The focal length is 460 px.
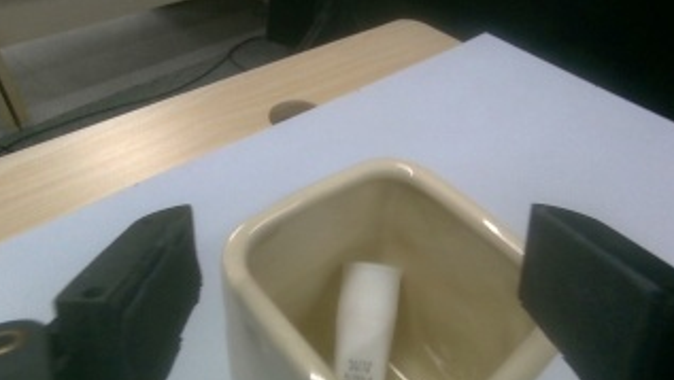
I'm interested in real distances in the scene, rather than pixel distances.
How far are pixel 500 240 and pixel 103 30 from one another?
1.94m

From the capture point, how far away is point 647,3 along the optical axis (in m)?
0.76

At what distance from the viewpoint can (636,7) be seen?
2.538ft

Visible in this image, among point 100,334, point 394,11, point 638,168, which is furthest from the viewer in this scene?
point 394,11

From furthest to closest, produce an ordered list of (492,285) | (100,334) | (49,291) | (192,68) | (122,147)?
(192,68), (122,147), (49,291), (492,285), (100,334)

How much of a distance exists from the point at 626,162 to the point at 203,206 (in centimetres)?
32.1

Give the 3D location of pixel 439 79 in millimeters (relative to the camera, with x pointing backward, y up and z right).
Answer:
(-425, 100, 92)

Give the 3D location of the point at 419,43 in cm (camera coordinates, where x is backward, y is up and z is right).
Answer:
(-52.1, 16.2, 9.1)

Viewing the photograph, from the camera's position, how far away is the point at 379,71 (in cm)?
46.8

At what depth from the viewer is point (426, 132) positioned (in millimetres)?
364

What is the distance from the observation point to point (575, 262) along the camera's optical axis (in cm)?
8.1

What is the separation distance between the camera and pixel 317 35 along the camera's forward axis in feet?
4.96

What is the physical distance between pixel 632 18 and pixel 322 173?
73.0cm

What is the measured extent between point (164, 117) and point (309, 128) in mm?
123

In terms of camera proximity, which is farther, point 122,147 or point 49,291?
point 122,147

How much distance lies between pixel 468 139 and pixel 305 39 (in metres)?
1.32

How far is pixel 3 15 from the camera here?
1.12 meters

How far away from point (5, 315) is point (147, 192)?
0.10m

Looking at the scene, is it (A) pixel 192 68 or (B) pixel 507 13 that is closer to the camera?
(B) pixel 507 13

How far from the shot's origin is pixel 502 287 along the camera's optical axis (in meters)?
0.15

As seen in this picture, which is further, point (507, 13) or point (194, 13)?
point (194, 13)

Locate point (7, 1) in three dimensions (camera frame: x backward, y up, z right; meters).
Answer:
(-1.112, 0.470, -0.818)

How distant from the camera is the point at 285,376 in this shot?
0.11 m
